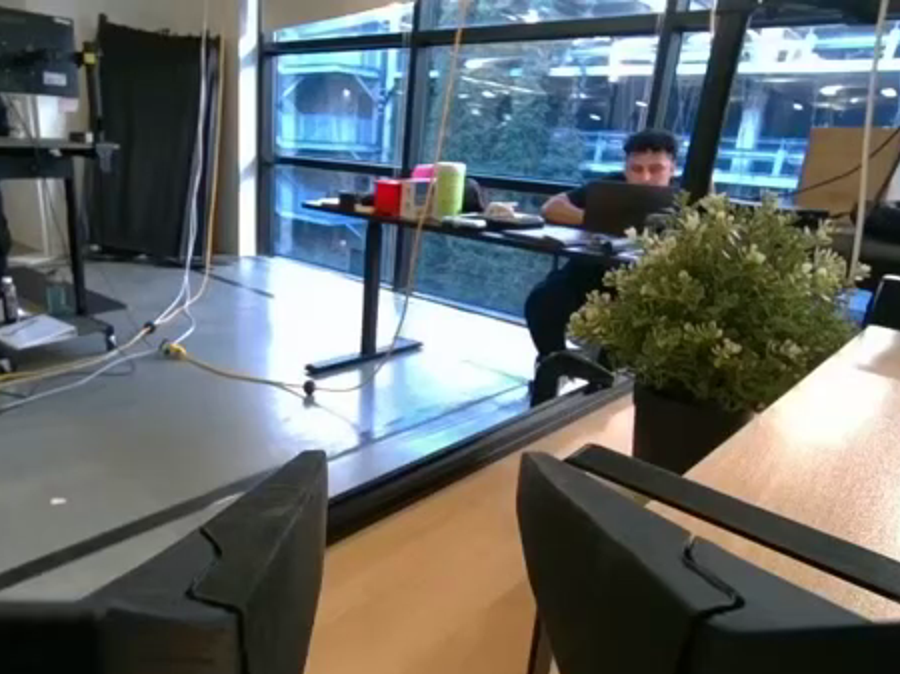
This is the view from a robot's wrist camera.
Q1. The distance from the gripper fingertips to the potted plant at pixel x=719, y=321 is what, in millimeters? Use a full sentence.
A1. The distance from the fingertips to the potted plant at pixel x=719, y=321 is 416 mm.

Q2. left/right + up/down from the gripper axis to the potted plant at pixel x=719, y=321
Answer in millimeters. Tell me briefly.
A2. The gripper should go 233 mm right and 68 mm down.

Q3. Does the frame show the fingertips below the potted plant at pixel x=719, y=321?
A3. Yes.

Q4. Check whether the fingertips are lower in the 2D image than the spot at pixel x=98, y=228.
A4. Yes.

